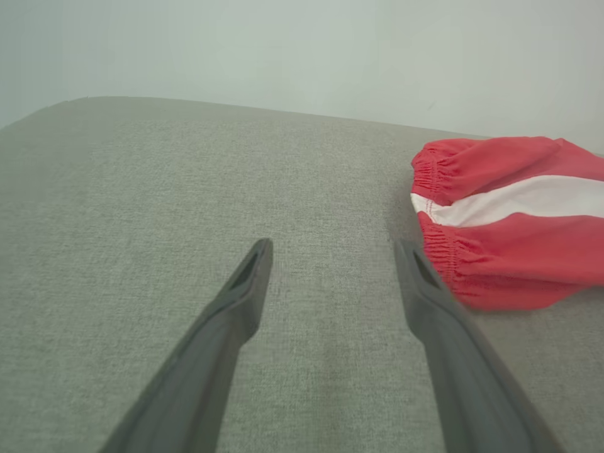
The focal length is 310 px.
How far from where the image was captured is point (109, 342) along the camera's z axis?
16.2 centimetres

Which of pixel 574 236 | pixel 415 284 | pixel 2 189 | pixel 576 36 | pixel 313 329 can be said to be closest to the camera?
pixel 415 284

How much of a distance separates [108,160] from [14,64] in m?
0.50

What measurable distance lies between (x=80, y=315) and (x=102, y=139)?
0.694ft

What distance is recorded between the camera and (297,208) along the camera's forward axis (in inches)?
9.51

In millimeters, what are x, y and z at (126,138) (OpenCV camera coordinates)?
(-175, -89, 321)

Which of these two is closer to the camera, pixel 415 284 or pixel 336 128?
pixel 415 284

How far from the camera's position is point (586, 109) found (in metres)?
0.59

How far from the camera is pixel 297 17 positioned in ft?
1.73

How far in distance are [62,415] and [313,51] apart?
0.59 metres

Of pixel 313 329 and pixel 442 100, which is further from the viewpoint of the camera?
pixel 442 100

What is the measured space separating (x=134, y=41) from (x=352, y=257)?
1.912ft

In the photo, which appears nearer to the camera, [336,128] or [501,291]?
[501,291]

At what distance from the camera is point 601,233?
0.638 feet

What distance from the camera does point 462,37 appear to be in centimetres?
53.1

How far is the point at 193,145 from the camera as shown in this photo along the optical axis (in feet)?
1.02

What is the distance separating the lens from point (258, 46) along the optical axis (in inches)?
21.76

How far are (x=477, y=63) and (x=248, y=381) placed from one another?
666 millimetres

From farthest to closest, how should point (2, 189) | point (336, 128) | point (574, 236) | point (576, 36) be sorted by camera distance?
point (576, 36) > point (336, 128) > point (2, 189) > point (574, 236)

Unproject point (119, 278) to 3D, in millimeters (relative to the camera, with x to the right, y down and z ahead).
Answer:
(-109, 31, 190)

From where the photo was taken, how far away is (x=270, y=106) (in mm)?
613

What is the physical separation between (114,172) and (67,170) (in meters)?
0.04

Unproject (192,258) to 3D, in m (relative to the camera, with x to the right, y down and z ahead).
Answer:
(-0.069, 0.021, 0.202)
